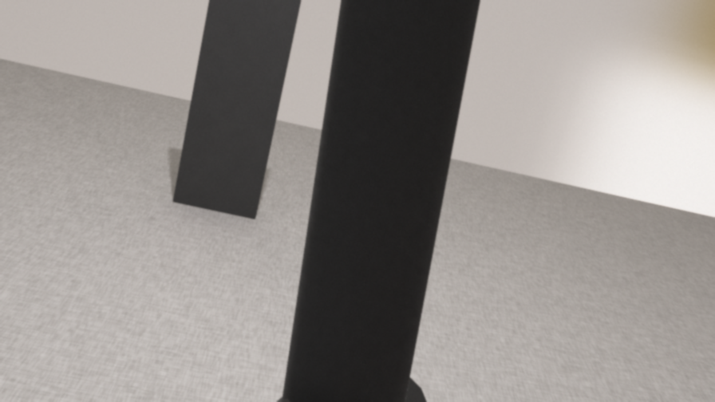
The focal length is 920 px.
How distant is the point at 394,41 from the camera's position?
359 millimetres

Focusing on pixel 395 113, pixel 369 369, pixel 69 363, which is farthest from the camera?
pixel 69 363

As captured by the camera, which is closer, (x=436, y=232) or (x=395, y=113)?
(x=395, y=113)

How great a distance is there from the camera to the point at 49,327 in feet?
7.26

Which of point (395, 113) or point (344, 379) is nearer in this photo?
point (395, 113)

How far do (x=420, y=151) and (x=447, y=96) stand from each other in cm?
2.5

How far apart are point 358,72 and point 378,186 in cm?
4.7

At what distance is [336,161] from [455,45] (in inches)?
2.66

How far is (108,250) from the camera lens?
273.2cm

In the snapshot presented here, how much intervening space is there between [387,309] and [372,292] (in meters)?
0.01

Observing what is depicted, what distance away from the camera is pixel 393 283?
0.39m

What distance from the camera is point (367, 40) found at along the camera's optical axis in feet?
1.19

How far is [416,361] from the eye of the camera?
2495 millimetres

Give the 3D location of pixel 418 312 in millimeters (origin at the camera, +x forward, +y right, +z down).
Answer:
(405, 27, 49)

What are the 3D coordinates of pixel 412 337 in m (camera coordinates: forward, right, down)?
(0.407, 0.024, 0.060)

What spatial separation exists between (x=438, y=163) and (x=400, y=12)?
0.07 metres

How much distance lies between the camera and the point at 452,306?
2929 millimetres

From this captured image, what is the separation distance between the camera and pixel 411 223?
38.3 centimetres

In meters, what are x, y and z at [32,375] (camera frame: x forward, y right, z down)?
(1.999, -0.705, 0.378)

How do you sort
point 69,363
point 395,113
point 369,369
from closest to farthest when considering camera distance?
point 395,113 < point 369,369 < point 69,363

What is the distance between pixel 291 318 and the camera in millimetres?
2572
